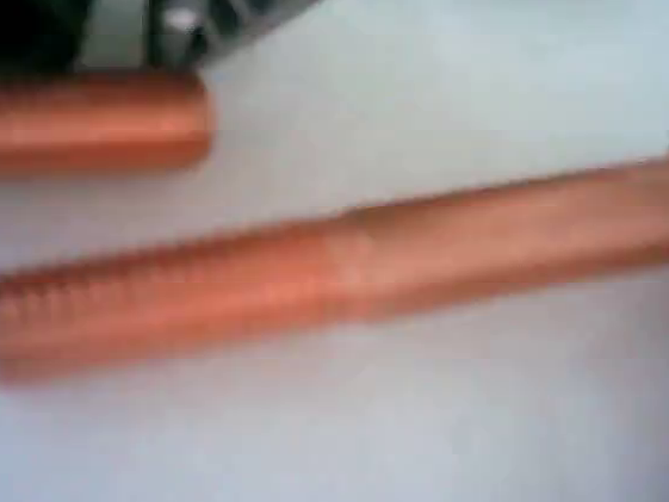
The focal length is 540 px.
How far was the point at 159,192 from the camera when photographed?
0.126m

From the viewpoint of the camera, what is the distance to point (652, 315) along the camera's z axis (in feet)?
0.465

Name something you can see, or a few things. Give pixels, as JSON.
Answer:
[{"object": "long bolt", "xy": [330, 273]}]

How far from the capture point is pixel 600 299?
0.140 meters

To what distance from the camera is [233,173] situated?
123 millimetres

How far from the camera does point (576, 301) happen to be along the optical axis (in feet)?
0.459

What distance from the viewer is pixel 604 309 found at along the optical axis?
14.1 centimetres
